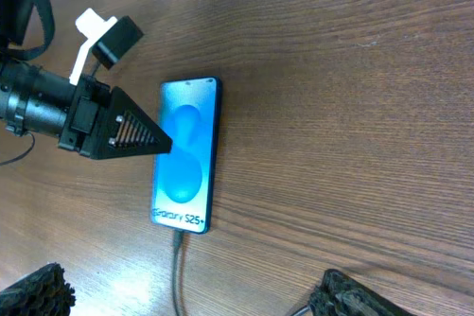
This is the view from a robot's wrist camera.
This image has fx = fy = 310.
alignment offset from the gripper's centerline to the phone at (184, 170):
0.5 inches to the left / 2.5 inches down
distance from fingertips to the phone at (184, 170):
9.1 inches
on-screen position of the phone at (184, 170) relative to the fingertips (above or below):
above
